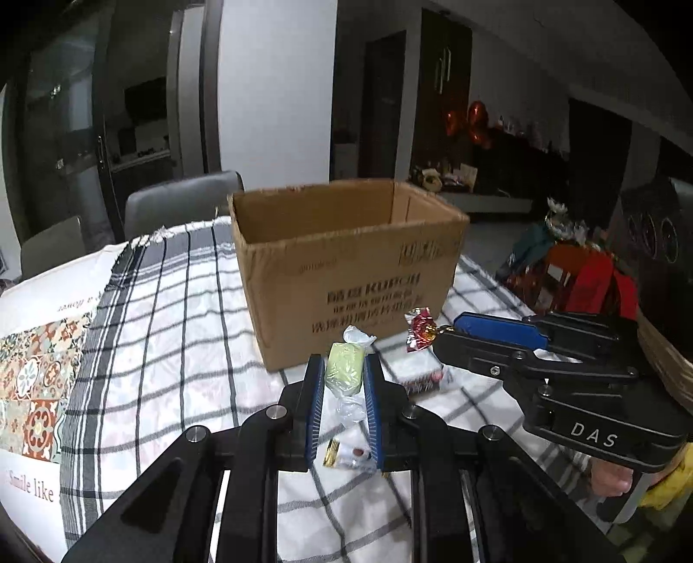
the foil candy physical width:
0.017 m.
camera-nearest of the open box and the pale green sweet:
The pale green sweet.
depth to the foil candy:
0.142 m.
